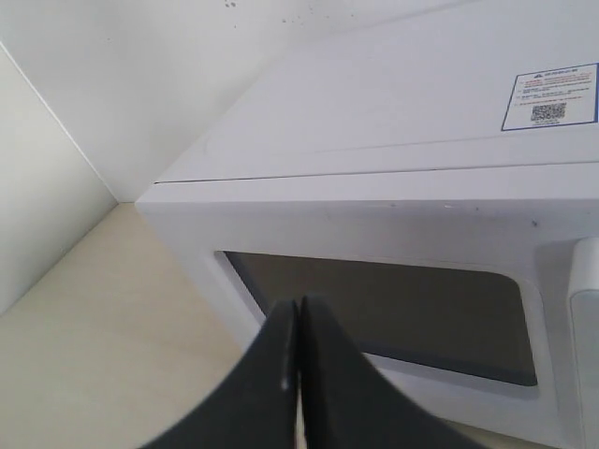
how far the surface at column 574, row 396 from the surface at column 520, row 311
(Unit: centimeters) My estimate is 6.6 centimeters.
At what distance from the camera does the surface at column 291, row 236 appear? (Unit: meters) Roughly 0.309 meters from the viewpoint.
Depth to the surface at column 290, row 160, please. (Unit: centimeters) It's roughly 33.4 centimeters from the lens.
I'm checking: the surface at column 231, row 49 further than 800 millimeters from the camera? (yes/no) No
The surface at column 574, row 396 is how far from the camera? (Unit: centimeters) 28.5 centimeters.
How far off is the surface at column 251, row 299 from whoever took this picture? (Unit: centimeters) Roughly 40.8 centimeters.
